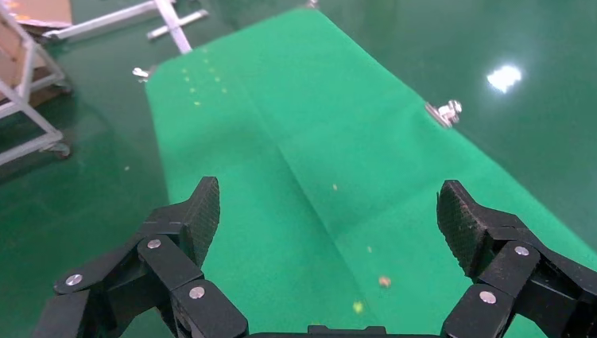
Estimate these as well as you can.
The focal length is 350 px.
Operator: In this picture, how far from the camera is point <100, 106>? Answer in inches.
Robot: 89.6 in.
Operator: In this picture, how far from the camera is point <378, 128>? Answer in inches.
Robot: 28.0 in.
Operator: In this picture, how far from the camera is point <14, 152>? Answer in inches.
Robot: 82.1 in.
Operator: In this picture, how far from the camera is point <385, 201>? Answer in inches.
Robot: 23.9 in.
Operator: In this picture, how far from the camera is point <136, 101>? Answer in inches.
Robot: 86.9 in.
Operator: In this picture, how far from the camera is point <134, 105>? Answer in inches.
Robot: 86.1 in.
